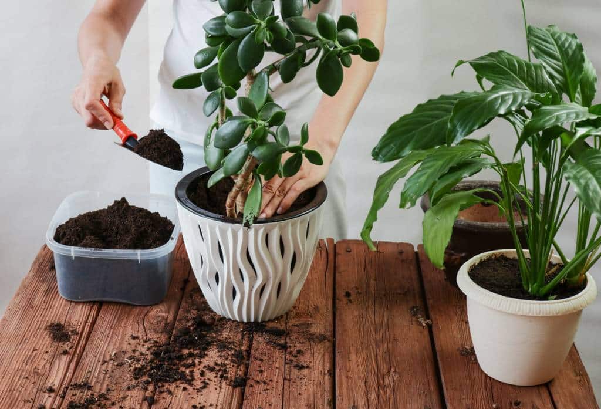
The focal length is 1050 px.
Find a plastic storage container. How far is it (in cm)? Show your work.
Position in the image: (113, 263)
Edges: (48, 246), (172, 263)
Size in the image = sqrt((172 - 48)^2 + (263 - 246)^2) = 125 px
Physical size: about 18.7 cm
Distance = focal length * physical size / size in the image = 1050 * 18.7 / 125 = 157.1 cm
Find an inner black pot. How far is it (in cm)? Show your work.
Position in the image: (205, 174)
Edges: (175, 193), (320, 205)
Size in the image = sqrt((320 - 175)^2 + (205 - 193)^2) = 145 px
Physical size: about 21.0 cm
Distance = focal length * physical size / size in the image = 1050 * 21.0 / 145 = 152.1 cm
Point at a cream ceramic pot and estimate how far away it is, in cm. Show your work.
Position in the image: (521, 328)
Edges: (457, 284), (568, 351)
Size in the image = sqrt((568 - 457)^2 + (351 - 284)^2) = 130 px
Physical size: about 17.3 cm
Distance = focal length * physical size / size in the image = 1050 * 17.3 / 130 = 139.7 cm
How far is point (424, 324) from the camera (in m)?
1.55
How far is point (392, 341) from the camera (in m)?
1.51
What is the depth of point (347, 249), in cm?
174.6
